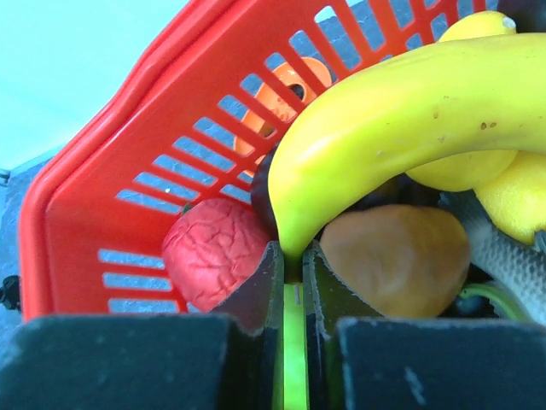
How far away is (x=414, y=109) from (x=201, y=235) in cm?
13.7

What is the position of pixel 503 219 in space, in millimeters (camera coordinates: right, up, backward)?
(124, -8, -188)

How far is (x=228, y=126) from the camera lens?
197 mm

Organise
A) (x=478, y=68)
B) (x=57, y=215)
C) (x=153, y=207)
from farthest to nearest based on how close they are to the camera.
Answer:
(x=153, y=207), (x=57, y=215), (x=478, y=68)

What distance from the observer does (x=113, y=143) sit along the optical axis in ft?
0.601

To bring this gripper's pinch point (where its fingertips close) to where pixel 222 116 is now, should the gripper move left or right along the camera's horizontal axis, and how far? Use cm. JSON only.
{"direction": "left", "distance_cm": 3.5}

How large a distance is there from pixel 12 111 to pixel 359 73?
2.286 ft

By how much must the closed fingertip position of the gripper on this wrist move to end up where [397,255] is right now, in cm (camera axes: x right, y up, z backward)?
(4.6, -0.5, -1.1)

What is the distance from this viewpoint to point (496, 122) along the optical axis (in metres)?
0.097

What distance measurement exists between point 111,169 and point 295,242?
118 millimetres

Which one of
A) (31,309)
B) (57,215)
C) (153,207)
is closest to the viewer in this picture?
(31,309)

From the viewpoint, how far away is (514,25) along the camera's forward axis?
0.474 ft

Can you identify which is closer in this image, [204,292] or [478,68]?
[478,68]

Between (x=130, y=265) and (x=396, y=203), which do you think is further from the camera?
(x=130, y=265)

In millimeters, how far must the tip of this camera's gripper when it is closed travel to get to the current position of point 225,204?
77

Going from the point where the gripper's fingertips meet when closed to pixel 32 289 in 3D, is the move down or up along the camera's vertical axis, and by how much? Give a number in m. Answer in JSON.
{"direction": "down", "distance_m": 0.022}

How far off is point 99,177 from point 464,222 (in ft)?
0.650

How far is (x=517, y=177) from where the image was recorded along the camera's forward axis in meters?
0.179

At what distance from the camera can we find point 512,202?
18.3 centimetres

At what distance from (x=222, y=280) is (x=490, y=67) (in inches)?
6.11

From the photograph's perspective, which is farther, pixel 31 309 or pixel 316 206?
pixel 31 309

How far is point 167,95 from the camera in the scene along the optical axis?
17.1 centimetres

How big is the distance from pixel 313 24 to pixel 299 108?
47 millimetres

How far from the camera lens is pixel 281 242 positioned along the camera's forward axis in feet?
0.420

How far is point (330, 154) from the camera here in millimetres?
103

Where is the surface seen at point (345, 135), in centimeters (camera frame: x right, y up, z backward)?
(2.0, 1.9, -10.1)

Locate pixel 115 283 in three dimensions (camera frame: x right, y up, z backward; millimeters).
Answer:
(-84, -42, -203)
